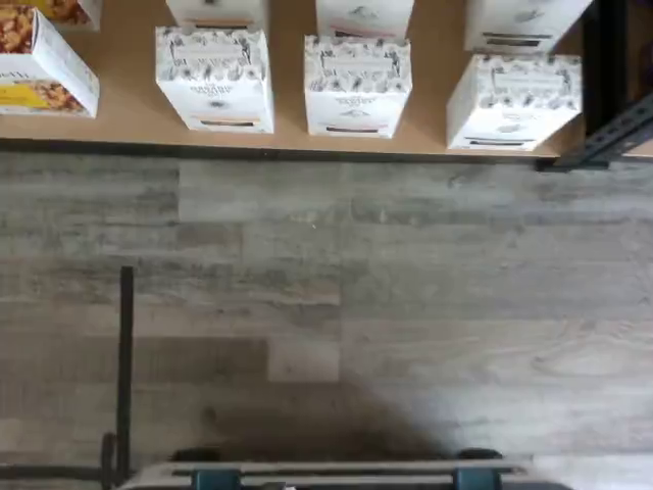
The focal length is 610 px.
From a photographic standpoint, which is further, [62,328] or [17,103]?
[62,328]

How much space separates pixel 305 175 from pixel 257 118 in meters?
0.151

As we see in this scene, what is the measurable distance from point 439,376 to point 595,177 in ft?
1.278

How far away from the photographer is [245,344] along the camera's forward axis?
0.912 metres

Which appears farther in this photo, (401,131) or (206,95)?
(401,131)

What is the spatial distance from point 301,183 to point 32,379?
19.16 inches

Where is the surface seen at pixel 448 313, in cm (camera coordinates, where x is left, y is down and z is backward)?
(-16.9, 8.6, -92.2)

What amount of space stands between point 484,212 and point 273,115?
0.348 m

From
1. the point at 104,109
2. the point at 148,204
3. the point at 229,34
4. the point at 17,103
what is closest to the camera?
the point at 229,34

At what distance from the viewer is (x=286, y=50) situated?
0.887 meters

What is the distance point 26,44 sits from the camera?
68.2 cm

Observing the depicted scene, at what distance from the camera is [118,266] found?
0.921 metres

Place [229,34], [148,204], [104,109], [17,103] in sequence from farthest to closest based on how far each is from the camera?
[148,204] → [104,109] → [17,103] → [229,34]

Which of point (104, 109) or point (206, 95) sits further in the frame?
point (104, 109)

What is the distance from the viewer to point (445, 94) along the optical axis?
0.885m

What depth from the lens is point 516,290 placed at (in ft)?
3.049

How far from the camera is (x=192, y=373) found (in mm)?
906

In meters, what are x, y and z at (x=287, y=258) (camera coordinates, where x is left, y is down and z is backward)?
(0.073, 0.004, -0.927)

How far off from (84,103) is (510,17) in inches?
22.37

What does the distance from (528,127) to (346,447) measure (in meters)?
0.508

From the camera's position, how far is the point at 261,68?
0.696 m

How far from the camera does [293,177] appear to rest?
37.06 inches

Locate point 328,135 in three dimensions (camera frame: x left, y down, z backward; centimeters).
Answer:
(1.1, -17.1, -87.2)
